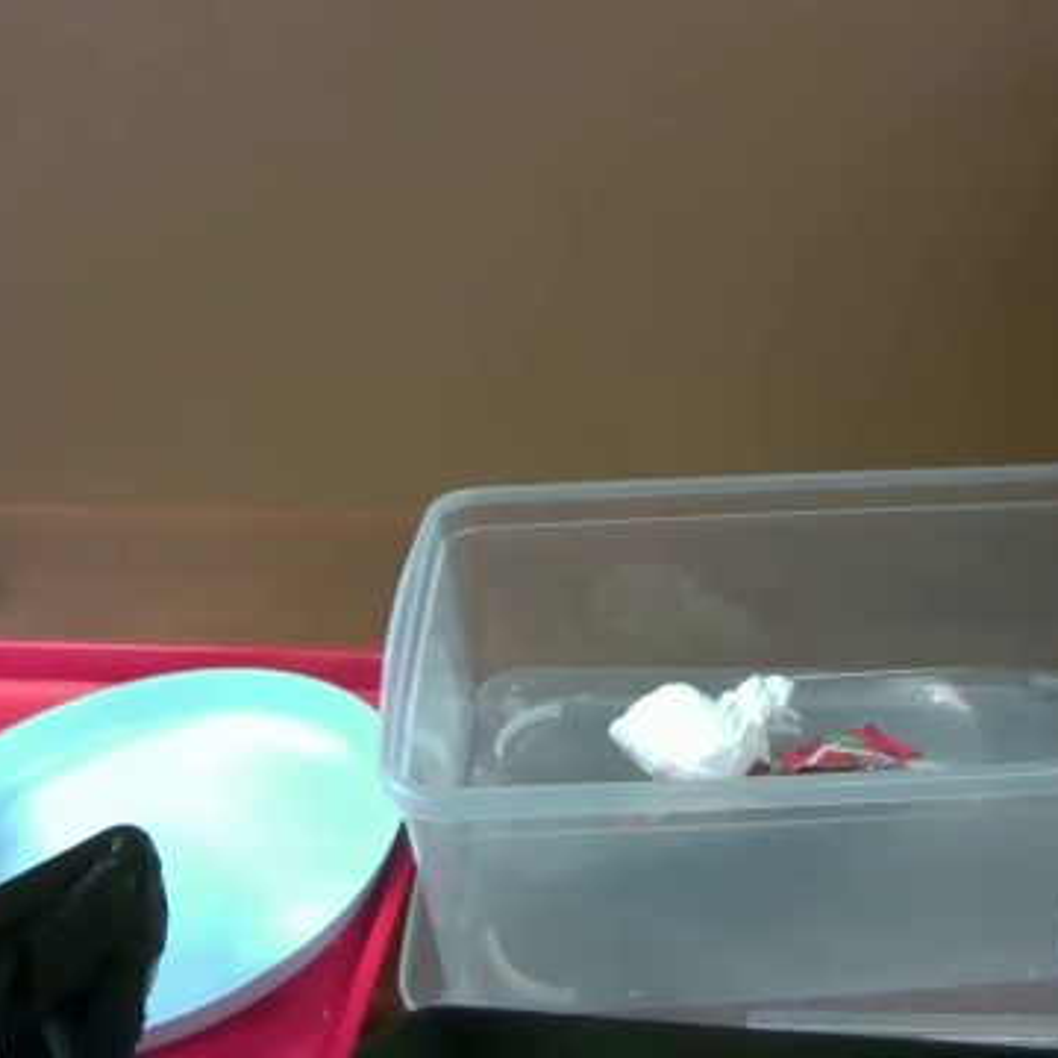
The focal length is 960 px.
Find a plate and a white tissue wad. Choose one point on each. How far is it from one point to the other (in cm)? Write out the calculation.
Plate: at (221, 759), depth ~ 38.6 cm
White tissue wad: at (692, 736), depth ~ 36.2 cm
Gap across the image ~ 19.0 cm
Depth gap = 38.6 - 36.2 = 2.4 cm
Total distance = sqrt(gap across the image**2 + depth gap**2) = sqrt(19.0**2 + 2.4**2) = 19.2 cm
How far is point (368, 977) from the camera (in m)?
0.286
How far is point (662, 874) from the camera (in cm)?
24.9
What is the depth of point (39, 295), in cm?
58.6
